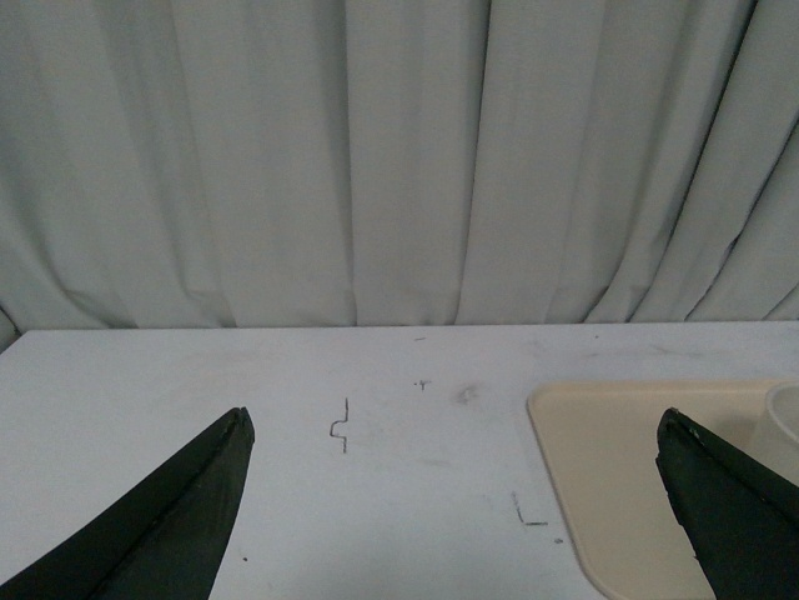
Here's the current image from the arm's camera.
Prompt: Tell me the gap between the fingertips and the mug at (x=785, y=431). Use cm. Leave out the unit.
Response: 33.8

